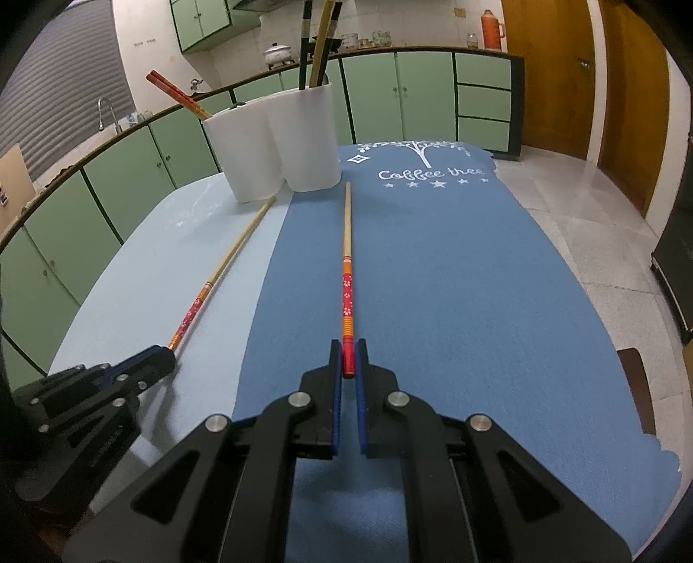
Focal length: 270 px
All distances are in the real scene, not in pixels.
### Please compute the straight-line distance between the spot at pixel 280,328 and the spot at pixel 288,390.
4.4 cm

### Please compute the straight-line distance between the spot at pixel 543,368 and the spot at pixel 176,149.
187.1 cm

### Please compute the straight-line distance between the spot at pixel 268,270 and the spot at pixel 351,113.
179.2 cm

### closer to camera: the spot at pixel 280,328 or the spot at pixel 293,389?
The spot at pixel 293,389

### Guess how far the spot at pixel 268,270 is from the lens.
20.9 cm

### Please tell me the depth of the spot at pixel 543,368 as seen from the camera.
11.5 cm

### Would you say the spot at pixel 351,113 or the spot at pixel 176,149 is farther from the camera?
The spot at pixel 351,113

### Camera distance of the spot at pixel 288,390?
13.6 cm

